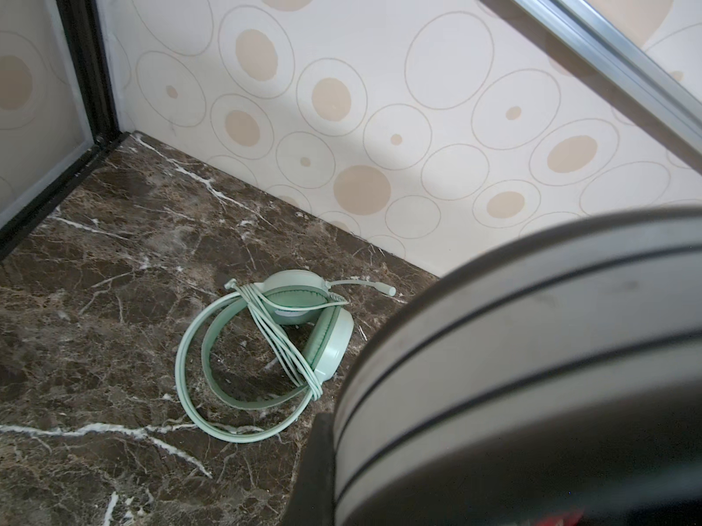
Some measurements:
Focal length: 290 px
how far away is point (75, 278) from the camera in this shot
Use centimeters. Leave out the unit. 35.6
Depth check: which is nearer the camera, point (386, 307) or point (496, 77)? point (496, 77)
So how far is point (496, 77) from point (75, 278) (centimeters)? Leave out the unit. 57.6
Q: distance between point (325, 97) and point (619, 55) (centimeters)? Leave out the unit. 33.3
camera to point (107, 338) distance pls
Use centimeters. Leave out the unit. 34.4
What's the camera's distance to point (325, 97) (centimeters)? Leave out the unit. 42.2
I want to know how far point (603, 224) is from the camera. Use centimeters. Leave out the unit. 6.5
